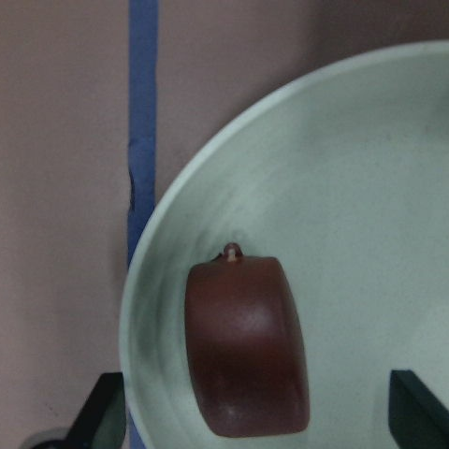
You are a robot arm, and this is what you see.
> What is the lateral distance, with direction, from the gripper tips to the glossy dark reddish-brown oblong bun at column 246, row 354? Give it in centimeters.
left by 0.5
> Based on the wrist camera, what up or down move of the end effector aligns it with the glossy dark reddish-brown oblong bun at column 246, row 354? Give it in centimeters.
up by 2.2
